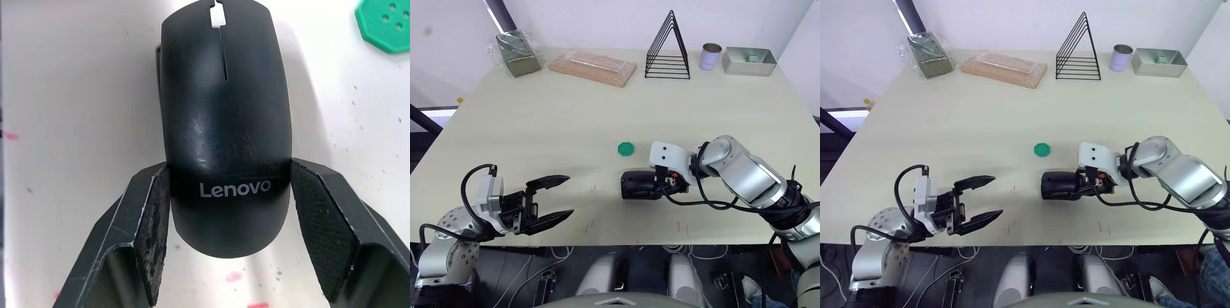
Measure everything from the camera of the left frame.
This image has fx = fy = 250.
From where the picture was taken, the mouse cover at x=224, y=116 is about 9.0 centimetres away.
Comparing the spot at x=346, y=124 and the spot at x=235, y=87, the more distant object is the spot at x=346, y=124.
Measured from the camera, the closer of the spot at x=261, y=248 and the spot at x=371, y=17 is the spot at x=261, y=248.
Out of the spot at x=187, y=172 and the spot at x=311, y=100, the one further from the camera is the spot at x=311, y=100.
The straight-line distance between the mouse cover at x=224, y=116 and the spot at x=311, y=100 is 8.4 centimetres.
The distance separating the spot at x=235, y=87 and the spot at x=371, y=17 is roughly 12.3 centimetres.
